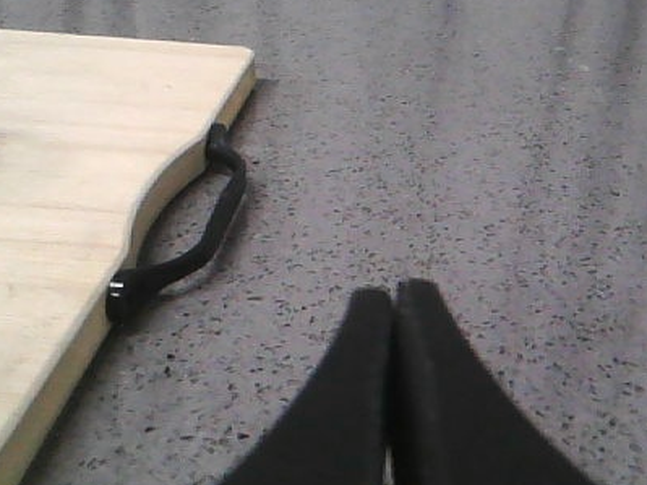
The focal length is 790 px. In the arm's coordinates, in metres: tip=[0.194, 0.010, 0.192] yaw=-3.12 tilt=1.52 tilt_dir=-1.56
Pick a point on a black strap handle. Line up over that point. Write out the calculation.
Black strap handle: pixel (226, 211)
Going straight down, the gripper lands: below the picture
Offset right in the picture ≈ -0.057 m
Offset up in the picture ≈ 0.144 m
Picture right, in the arm's axes = (cos(yaw), sin(yaw)) = (cos(-3.12), sin(-3.12)) = (-1.000, -0.022)
Picture up, in the arm's axes = (-sin(yaw), cos(yaw)) = (0.022, -1.000)
Move = offset right · picture right + offset up · picture up = -0.057 · (-1.000, -0.022) + 0.144 · (0.022, -1.000) = (0.060, -0.143) m
New position = tip + move = (0.194, 0.010) + (0.060, -0.143) = (0.254, -0.133) m
Length of the move = √(0.060² + (-0.143)²) = 0.155 m
Lined up to begin with (within 0.02 m)? 0.155 ≥ 0.02, so no
